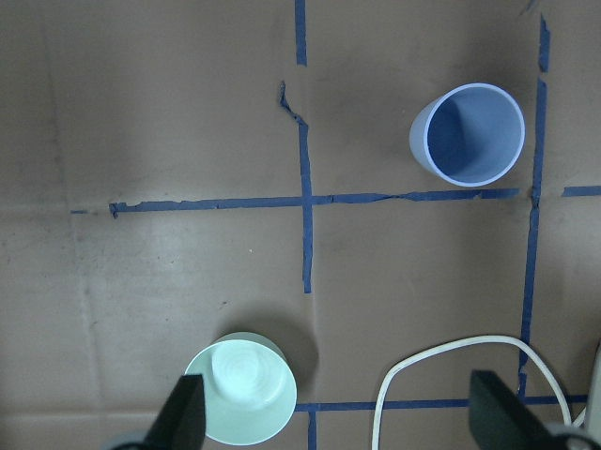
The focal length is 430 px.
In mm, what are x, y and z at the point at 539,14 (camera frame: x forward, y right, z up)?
(416, 225, 200)

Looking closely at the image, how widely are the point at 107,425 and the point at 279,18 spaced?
1.607 ft

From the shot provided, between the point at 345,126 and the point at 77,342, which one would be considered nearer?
the point at 345,126

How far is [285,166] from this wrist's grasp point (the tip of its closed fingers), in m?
0.311

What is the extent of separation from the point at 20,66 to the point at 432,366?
534 millimetres

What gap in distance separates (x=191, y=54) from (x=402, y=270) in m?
0.309

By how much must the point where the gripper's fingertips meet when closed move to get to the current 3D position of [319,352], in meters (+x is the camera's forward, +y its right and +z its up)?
(0.325, 0.004, -0.086)

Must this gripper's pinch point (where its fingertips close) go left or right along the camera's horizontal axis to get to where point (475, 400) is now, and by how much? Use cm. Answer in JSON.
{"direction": "right", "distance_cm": 4.4}

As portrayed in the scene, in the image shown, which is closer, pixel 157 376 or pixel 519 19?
pixel 519 19

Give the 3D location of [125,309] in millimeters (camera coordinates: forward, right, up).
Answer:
(478, -199, -97)

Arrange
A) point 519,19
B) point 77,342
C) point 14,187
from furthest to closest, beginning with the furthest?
1. point 77,342
2. point 14,187
3. point 519,19

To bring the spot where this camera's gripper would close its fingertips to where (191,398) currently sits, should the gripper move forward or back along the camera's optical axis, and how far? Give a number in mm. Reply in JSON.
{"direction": "back", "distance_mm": 31}

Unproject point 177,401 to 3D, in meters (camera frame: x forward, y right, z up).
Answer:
(0.124, -0.037, -0.051)

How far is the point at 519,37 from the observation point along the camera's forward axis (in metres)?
0.420

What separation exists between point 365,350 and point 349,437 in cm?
11.1

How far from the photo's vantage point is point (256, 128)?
17.29 inches

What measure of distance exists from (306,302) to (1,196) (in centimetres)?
34.2

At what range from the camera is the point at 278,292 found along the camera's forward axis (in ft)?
1.549

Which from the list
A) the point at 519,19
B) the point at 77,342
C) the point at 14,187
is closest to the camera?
the point at 519,19

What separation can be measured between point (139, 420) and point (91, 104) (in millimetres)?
358

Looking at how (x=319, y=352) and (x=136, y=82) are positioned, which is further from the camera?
(x=319, y=352)

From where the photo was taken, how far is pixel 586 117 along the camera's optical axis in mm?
434

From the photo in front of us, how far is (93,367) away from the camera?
19.37 inches

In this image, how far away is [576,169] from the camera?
17.47 inches

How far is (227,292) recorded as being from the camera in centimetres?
47.3

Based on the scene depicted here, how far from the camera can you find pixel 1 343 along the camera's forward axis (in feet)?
1.599

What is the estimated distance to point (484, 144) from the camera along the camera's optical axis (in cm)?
39.6
